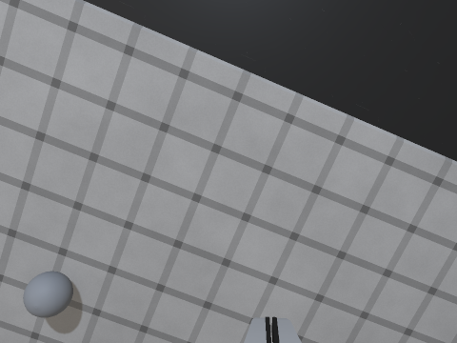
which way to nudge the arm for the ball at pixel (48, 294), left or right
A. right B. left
B
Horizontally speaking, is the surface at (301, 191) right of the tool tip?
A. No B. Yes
B
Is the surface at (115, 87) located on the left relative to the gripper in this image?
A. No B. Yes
B
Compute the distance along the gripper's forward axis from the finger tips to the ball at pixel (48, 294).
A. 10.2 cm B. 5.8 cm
A
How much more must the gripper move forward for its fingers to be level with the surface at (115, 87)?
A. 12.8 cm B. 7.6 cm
A
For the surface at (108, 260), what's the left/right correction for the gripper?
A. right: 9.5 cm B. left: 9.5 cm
B
